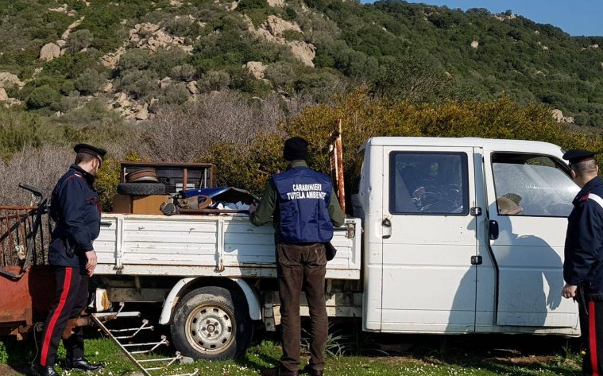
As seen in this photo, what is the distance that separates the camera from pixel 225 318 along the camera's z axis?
5870 mm

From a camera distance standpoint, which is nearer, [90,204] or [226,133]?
[90,204]

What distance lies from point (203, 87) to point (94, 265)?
31144 mm

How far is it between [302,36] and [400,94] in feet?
83.4

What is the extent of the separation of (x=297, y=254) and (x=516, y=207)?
2094mm

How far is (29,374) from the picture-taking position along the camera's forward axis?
5478 millimetres

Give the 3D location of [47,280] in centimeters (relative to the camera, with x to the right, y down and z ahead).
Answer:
(-233, 85, 568)

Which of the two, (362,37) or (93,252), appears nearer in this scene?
(93,252)

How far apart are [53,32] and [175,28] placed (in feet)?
33.6

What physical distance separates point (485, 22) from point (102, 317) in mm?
68841

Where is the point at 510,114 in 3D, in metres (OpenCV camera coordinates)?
(4.59, -1.61, 13.63)

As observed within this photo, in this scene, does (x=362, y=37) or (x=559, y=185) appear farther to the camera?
(x=362, y=37)

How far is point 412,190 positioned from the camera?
226 inches

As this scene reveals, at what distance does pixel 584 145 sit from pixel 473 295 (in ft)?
35.7

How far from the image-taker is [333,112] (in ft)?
39.6

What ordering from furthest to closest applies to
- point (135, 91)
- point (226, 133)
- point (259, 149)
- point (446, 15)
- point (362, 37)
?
point (446, 15)
point (362, 37)
point (135, 91)
point (226, 133)
point (259, 149)

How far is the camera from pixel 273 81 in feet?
121

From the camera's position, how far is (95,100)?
37339 millimetres

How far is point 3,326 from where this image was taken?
5.45 m

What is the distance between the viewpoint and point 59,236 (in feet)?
17.2

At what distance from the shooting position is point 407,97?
22614 mm

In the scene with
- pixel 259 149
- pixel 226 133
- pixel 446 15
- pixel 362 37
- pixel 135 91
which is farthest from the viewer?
pixel 446 15

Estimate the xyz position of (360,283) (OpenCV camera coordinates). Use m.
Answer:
(0.56, 0.90, 5.88)
